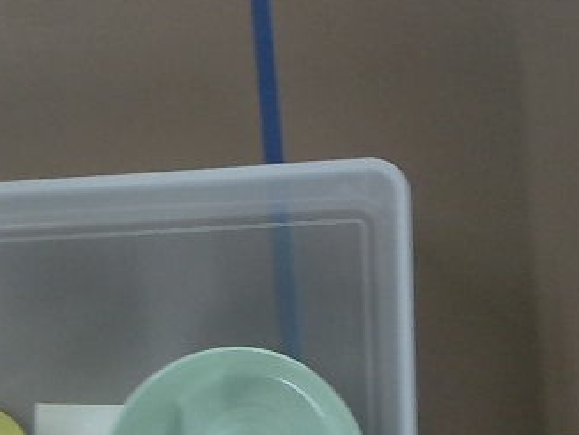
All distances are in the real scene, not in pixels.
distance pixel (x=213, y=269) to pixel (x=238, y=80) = 99 millimeters
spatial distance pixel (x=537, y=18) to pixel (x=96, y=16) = 231 millimeters
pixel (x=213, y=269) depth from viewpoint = 418 millimeters
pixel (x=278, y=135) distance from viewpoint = 421 millimeters
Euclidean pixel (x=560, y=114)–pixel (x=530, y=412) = 149 millimeters
